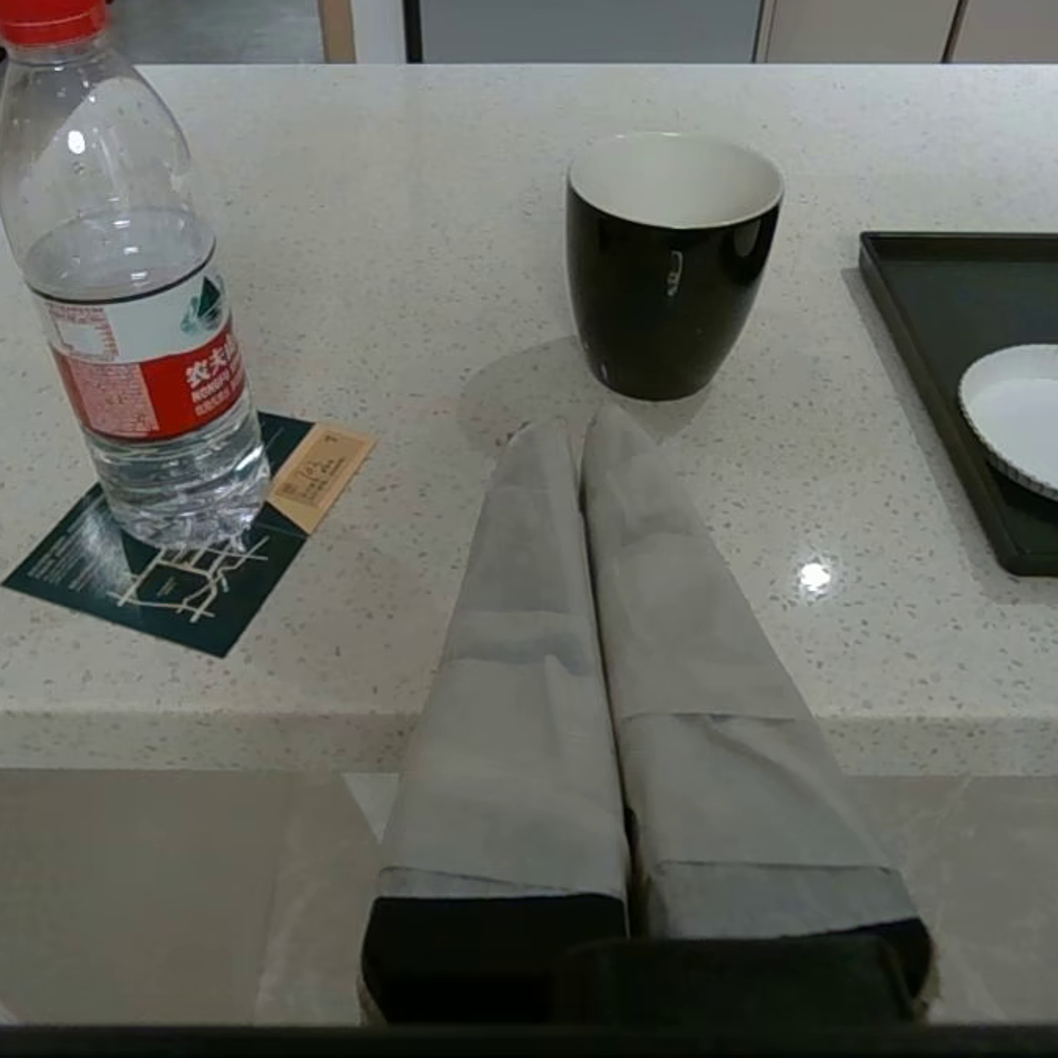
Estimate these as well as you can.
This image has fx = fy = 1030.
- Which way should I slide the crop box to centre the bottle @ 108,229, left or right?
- Left
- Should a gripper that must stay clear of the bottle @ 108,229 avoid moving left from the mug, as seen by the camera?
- Yes
